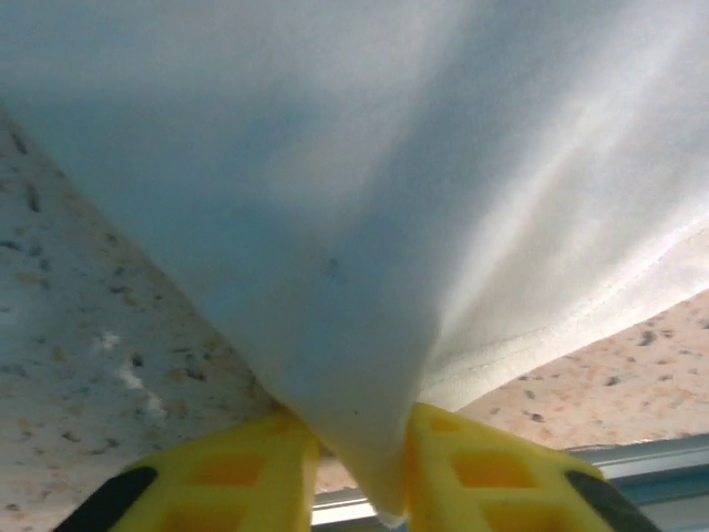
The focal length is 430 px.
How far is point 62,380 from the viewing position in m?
0.080

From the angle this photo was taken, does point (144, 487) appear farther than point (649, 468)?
No

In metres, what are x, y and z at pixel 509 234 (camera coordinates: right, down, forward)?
(0.029, -0.006, 0.080)

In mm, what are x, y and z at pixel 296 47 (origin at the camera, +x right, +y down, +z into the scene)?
(-9, -33, 65)

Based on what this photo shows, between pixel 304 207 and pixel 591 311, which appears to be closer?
pixel 304 207

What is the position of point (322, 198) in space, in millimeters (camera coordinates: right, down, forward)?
(-5, -11, 73)

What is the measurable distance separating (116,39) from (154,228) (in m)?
0.028

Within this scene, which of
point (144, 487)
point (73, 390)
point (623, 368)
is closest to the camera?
point (144, 487)

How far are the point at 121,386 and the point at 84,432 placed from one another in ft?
0.044

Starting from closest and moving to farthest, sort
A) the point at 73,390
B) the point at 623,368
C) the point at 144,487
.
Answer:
1. the point at 144,487
2. the point at 73,390
3. the point at 623,368

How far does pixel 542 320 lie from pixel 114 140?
0.086 metres

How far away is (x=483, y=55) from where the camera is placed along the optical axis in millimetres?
70

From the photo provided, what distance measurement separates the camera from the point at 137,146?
0.067 metres

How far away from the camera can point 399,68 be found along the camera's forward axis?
6.8 centimetres

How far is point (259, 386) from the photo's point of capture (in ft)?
0.285

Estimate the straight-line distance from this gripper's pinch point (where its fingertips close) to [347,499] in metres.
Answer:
0.024

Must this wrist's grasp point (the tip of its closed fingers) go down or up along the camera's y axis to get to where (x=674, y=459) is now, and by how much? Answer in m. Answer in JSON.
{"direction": "down", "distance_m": 0.019}

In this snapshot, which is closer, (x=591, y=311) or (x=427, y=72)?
(x=427, y=72)

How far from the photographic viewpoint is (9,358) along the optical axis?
7.6cm

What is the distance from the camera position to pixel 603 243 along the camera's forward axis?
87 millimetres

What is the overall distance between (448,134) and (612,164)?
0.034 metres

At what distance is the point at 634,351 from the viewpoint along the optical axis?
0.099 metres

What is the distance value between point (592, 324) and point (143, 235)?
0.092m

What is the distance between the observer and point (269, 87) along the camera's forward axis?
0.067 meters

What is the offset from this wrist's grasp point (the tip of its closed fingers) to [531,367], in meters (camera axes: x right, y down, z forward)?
(0.038, -0.012, 0.002)

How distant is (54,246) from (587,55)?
0.311 ft

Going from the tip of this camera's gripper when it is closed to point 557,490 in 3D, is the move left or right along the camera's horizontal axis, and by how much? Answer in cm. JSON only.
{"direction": "right", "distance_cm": 2.7}
